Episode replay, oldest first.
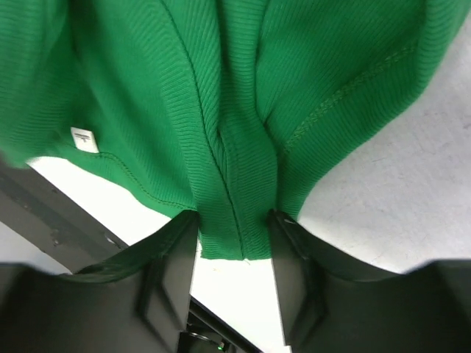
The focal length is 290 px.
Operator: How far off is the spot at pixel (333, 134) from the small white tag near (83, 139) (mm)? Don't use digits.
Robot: one hundred twenty-eight millimetres
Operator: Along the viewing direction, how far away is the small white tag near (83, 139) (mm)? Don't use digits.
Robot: one hundred fifty-six millimetres
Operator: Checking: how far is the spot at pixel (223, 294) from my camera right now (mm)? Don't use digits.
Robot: two hundred forty-five millimetres
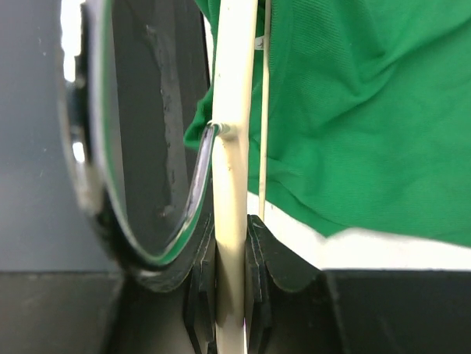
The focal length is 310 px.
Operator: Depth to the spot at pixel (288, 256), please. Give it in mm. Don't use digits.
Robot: ninety millimetres
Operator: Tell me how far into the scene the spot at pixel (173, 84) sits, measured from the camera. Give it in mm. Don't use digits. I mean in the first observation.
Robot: one hundred nine millimetres
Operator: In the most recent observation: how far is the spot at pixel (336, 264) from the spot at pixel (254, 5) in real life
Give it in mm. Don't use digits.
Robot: two hundred sixty-one millimetres
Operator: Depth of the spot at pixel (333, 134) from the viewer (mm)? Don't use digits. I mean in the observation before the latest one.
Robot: one hundred eleven millimetres
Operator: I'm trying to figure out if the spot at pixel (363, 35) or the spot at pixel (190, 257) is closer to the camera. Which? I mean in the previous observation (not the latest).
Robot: the spot at pixel (363, 35)
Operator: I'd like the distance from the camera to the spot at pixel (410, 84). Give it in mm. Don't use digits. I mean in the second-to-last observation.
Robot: ninety-one millimetres
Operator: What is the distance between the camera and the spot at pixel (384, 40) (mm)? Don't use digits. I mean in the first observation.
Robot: ninety millimetres
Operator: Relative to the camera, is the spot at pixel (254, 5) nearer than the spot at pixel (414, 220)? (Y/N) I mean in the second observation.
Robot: Y
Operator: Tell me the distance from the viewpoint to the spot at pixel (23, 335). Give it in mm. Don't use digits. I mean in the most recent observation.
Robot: twenty-nine millimetres
